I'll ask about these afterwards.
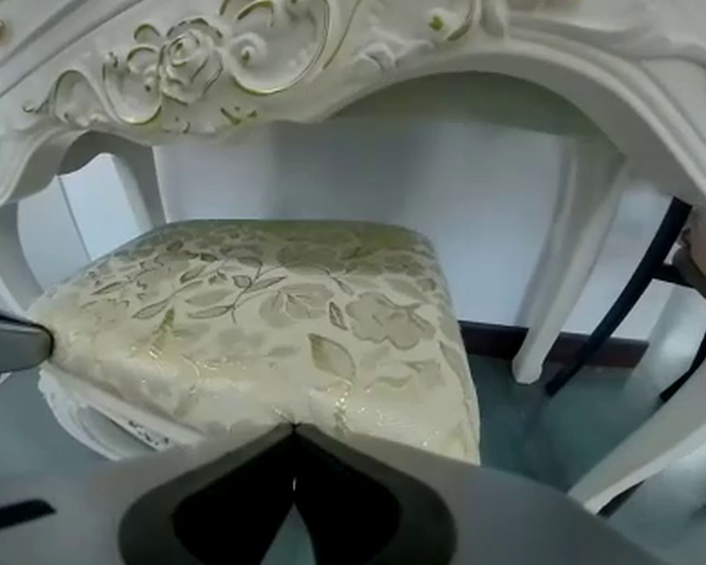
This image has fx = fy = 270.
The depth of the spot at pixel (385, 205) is 545 millimetres.
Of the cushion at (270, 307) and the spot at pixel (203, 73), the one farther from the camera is the cushion at (270, 307).
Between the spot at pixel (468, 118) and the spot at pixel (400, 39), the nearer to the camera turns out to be the spot at pixel (400, 39).
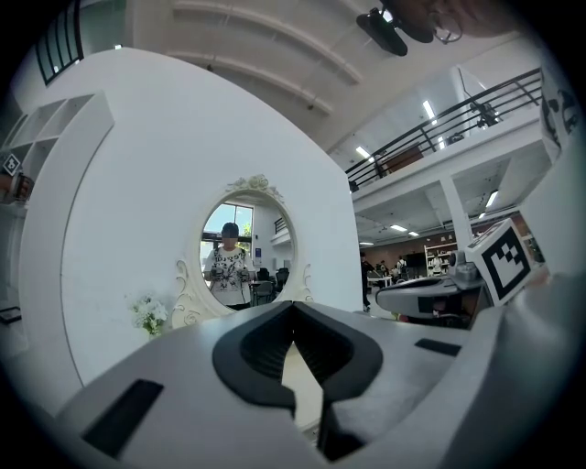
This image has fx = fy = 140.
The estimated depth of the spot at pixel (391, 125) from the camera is 3386 millimetres.
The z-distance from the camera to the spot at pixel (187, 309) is 390 millimetres.
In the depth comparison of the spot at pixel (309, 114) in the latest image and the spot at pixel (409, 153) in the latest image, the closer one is the spot at pixel (409, 153) in the latest image.
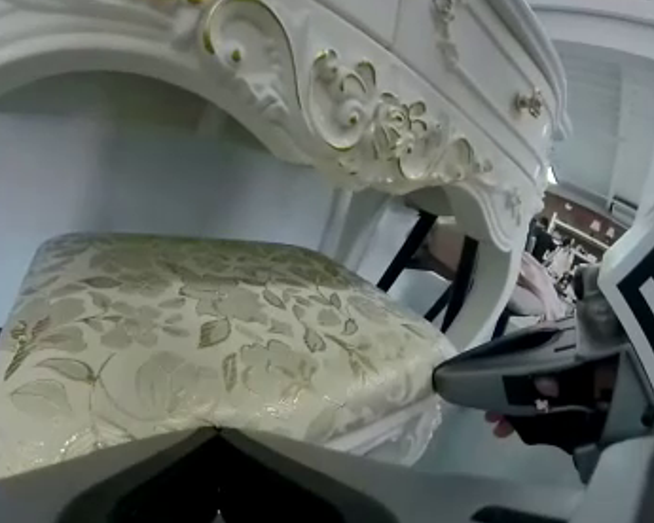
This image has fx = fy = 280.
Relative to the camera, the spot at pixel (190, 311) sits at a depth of 142 millimetres.
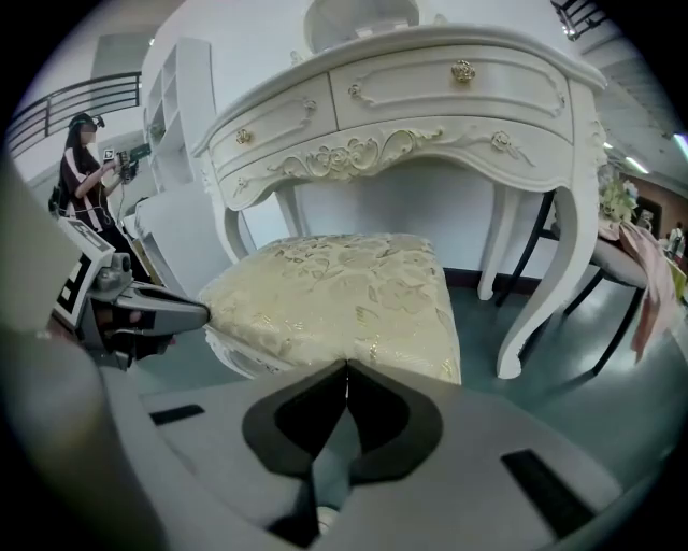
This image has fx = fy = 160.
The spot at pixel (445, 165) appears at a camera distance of 470 millimetres.
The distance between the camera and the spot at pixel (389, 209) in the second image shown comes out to 3212 millimetres.
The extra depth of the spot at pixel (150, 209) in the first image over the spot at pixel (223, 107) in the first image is 407 millimetres.
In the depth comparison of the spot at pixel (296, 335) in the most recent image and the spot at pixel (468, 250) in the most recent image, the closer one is the spot at pixel (296, 335) in the most recent image.
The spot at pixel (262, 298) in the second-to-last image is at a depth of 188 millimetres.
